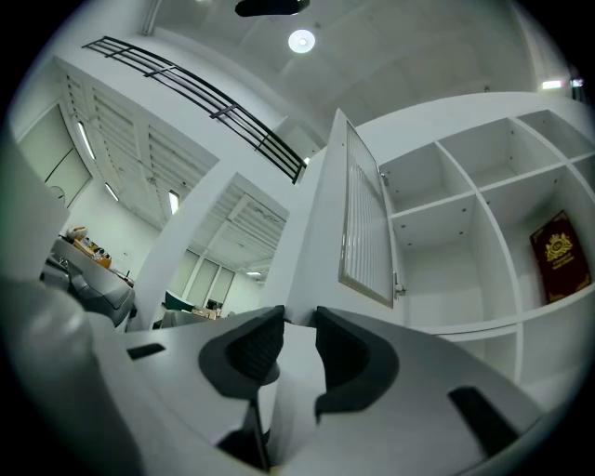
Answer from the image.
Distance, the point at 355,231 to the white cabinet door @ 363,218? In inches, please.
2.1
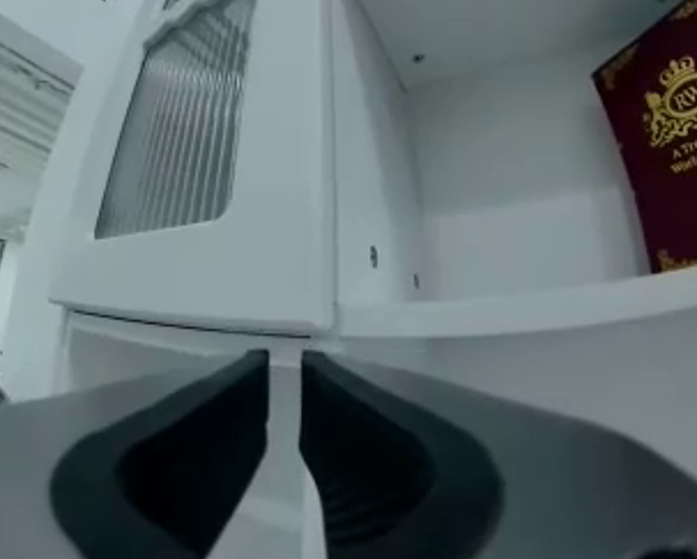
Distance, the point at 24,270 to the door @ 196,134? In inches, please.
50.2
